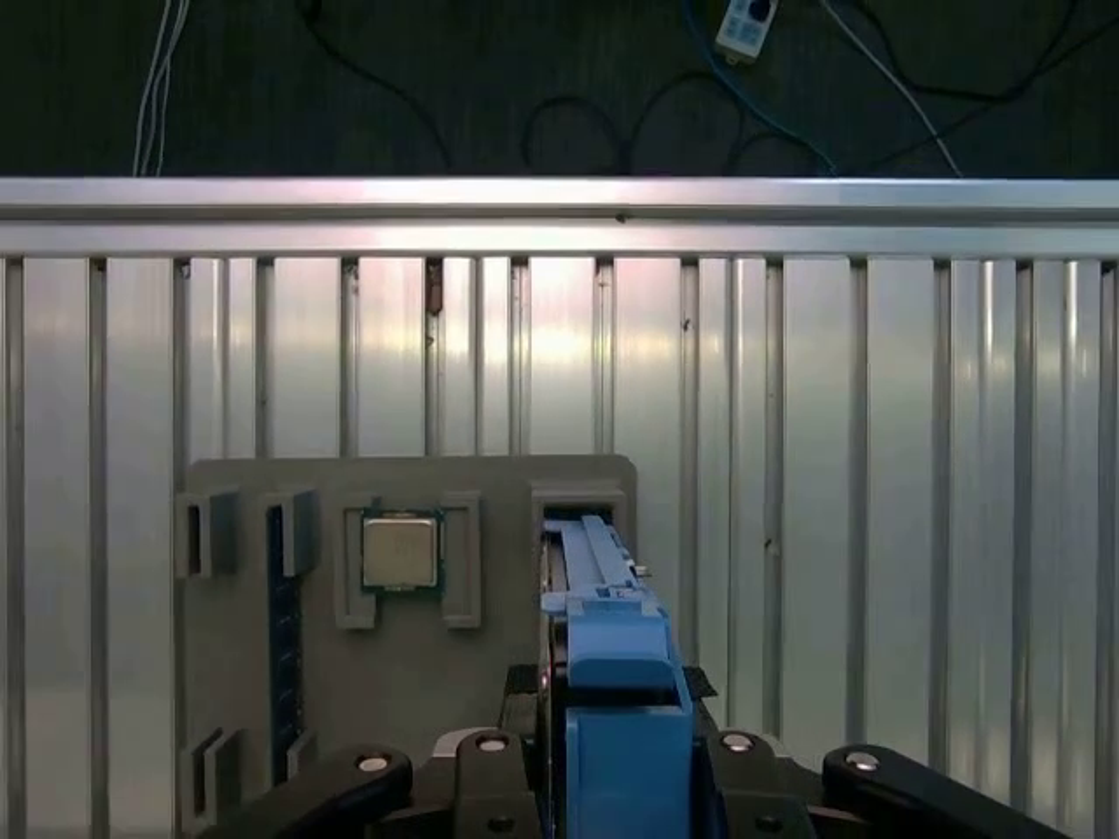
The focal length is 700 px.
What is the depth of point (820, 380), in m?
0.326
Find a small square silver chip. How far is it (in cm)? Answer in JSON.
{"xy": [397, 542], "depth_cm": 30.4}
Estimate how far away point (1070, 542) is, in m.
0.326
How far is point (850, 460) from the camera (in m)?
0.330
